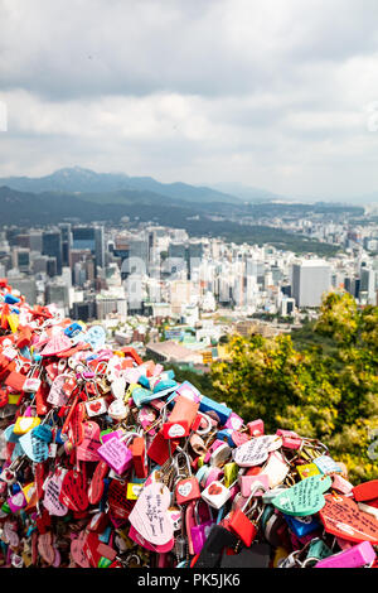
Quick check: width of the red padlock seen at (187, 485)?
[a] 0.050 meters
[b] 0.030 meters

[b]

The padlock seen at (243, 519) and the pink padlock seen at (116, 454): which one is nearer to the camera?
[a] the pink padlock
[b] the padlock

[b]

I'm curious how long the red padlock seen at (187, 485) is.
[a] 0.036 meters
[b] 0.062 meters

[b]

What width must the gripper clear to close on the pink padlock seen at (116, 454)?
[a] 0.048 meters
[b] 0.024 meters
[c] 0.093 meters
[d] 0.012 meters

[a]

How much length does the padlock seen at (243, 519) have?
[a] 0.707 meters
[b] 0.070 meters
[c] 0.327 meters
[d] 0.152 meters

[b]

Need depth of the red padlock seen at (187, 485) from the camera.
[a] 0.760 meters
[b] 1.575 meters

[a]

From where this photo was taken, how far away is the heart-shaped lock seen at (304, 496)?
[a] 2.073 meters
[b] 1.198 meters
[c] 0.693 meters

[c]

